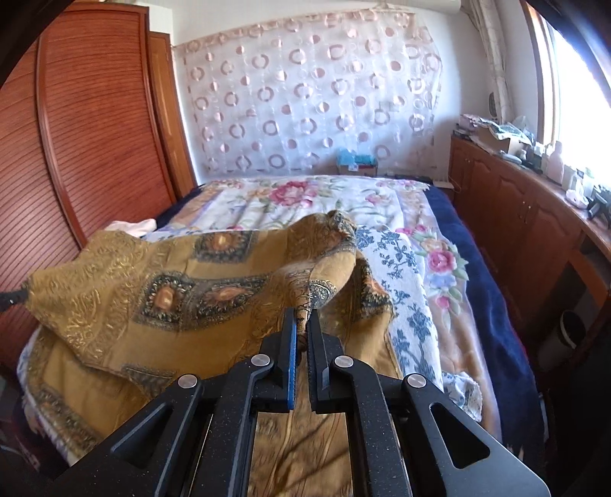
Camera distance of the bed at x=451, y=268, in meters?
0.64 m
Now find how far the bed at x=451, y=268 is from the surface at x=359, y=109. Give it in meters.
1.58 m
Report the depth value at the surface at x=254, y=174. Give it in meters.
2.15 m
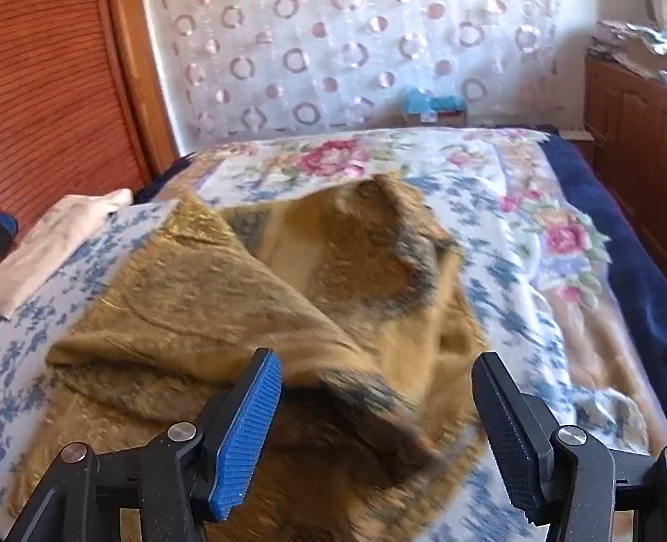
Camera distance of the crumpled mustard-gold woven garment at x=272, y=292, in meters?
0.25 m
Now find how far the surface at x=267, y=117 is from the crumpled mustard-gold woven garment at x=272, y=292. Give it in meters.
2.16 m
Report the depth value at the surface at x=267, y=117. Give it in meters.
2.17 m
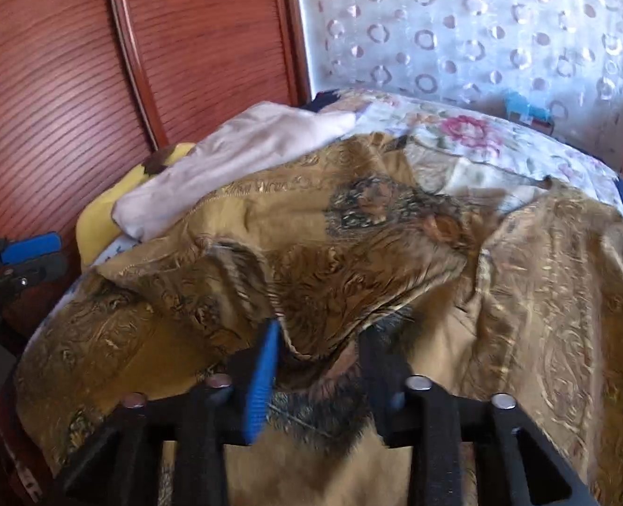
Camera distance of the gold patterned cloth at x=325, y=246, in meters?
0.21 m
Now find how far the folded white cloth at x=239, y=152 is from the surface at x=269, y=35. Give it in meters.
0.96 m
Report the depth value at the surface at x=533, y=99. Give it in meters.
1.23 m
